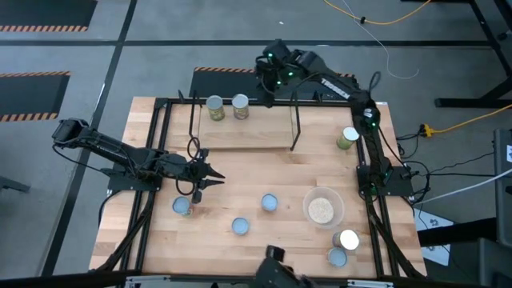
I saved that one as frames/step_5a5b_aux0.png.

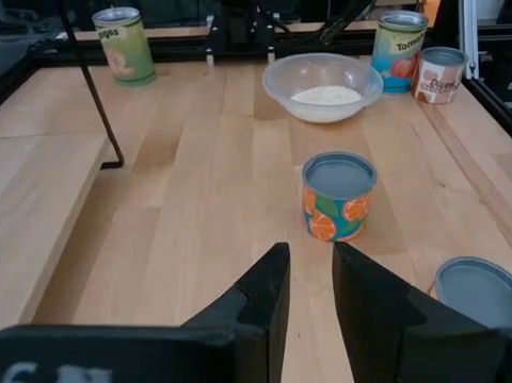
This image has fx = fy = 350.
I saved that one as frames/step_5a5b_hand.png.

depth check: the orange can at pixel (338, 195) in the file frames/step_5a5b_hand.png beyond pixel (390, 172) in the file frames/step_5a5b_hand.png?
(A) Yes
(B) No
(B)
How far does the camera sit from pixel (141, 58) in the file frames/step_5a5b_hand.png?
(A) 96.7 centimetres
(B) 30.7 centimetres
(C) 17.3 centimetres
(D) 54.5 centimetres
(D)
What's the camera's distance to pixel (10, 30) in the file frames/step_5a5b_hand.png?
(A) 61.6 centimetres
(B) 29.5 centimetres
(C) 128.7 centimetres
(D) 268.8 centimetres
(D)
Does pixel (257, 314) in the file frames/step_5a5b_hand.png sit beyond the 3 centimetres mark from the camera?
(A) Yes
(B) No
(A)
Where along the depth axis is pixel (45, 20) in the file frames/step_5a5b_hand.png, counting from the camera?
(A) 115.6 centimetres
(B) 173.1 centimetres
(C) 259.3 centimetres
(C)
